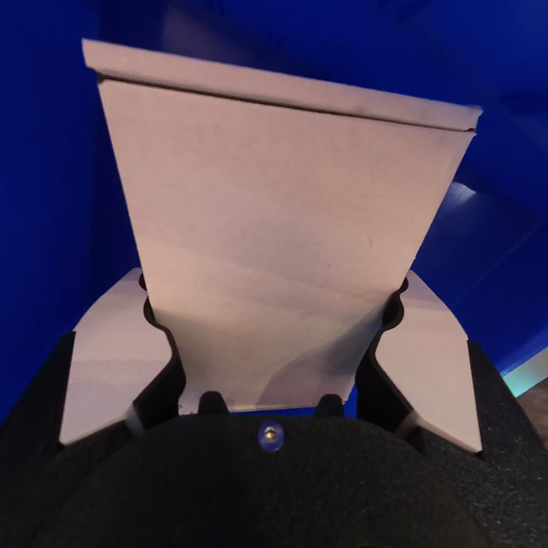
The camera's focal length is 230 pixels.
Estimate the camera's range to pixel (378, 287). 9.7 centimeters
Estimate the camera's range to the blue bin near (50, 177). 8.7 centimeters
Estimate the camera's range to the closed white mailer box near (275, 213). 7.7 centimeters
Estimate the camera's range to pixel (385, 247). 8.6 centimeters
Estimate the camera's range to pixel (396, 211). 7.9 centimeters
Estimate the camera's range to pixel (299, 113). 6.1 centimeters
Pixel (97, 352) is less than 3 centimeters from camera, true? no
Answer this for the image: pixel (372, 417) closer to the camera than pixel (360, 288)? yes
